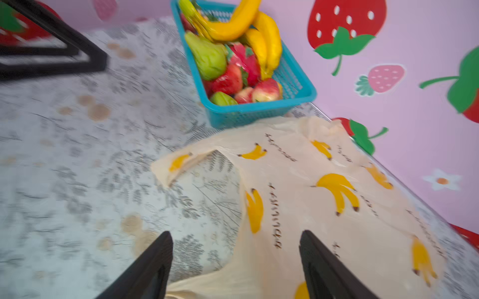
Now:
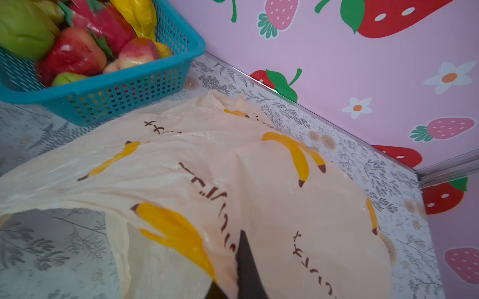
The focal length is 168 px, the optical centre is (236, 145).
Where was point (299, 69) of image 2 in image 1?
[385, 128]
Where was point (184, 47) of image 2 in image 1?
[296, 90]
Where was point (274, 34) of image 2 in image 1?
[369, 94]
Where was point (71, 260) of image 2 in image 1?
[201, 218]
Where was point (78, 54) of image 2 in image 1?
[231, 82]
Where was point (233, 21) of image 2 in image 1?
[334, 75]
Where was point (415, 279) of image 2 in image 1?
out of view
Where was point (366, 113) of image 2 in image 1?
[451, 189]
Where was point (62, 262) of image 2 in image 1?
[196, 217]
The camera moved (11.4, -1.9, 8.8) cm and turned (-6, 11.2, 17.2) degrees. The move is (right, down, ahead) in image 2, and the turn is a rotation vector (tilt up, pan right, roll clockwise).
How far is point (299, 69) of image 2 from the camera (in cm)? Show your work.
Match in image 1: (385, 128)
Lens distortion: small, but non-square pixels can throw off triangulation
Depth by eye ~ 41.5 cm
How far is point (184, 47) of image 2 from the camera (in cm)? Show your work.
Match in image 1: (296, 90)
Lens distortion: small, but non-square pixels can throw off triangulation
Depth by eye ~ 31.7 cm
